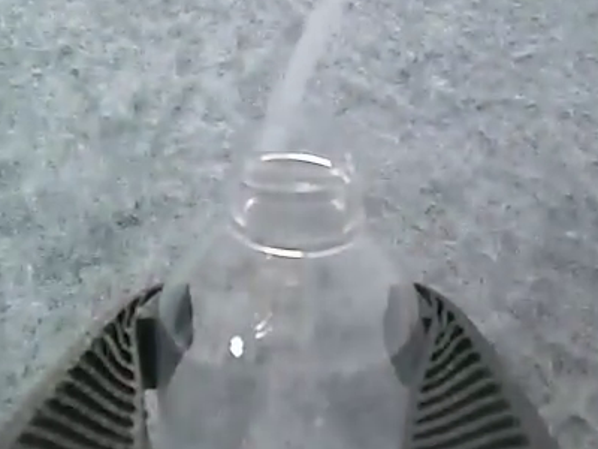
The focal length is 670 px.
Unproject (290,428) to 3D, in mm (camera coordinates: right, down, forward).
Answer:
(-2, 52, 177)

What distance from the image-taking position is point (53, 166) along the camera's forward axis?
23.5cm

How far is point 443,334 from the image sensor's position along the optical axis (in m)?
0.115

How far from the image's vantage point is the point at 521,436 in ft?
0.293

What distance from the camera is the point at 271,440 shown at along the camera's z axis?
176mm

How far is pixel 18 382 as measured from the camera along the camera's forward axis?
203 millimetres

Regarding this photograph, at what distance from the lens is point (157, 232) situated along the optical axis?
8.94 inches

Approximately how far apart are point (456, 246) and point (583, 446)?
0.245 feet

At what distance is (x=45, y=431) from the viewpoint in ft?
0.294

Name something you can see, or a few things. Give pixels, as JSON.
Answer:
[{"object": "clear bottle", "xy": [296, 264]}]

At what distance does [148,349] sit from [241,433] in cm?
6.9

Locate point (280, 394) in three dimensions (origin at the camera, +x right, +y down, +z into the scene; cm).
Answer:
(-0.5, 4.3, 17.7)

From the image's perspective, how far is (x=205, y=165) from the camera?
0.241 metres
